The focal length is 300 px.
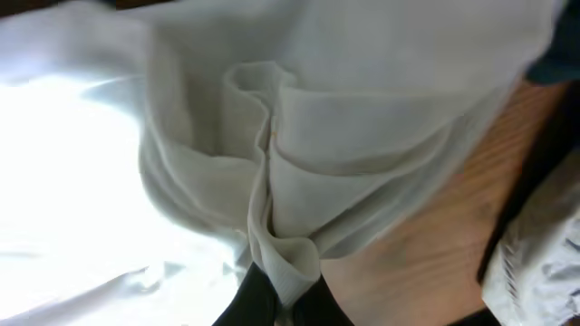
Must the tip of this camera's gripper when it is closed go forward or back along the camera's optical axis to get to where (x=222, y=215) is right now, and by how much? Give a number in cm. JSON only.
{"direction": "forward", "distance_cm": 4.1}

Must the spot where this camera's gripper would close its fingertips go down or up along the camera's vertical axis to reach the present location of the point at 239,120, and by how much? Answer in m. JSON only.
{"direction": "up", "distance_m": 0.051}

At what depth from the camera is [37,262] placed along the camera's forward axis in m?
0.13

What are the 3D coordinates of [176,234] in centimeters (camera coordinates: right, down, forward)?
(-5.3, 3.4, 13.9)

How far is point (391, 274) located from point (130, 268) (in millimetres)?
177

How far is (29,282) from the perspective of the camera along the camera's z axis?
13.6 cm

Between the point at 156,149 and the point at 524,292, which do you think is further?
the point at 524,292

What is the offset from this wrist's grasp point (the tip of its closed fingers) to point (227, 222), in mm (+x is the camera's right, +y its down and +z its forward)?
(-28, -6, 44)

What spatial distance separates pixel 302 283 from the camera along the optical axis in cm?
6.8

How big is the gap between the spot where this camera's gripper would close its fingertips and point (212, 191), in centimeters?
5.2

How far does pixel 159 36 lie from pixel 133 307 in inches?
5.53

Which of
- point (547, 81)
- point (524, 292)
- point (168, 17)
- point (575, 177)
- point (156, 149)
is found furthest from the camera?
point (524, 292)

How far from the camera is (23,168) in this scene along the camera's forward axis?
0.360 ft

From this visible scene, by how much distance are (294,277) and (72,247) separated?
119 millimetres

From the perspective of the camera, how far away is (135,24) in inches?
3.67

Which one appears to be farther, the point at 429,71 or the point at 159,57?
the point at 429,71

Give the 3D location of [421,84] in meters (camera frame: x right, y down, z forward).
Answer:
(0.059, -0.034, 0.129)

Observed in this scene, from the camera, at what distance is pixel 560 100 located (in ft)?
0.54

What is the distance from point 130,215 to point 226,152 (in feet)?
0.17

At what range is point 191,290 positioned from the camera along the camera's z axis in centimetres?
15.9

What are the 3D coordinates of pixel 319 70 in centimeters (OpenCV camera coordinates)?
(1.3, -3.7, 11.8)

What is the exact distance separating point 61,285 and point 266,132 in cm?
12.6

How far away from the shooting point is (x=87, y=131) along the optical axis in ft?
0.35

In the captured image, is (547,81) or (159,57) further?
(547,81)

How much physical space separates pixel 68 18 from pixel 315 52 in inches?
3.21

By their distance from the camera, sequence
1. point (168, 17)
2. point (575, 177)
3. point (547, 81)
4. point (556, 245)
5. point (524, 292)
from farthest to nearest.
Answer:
point (524, 292)
point (556, 245)
point (575, 177)
point (547, 81)
point (168, 17)

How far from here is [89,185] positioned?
0.12m
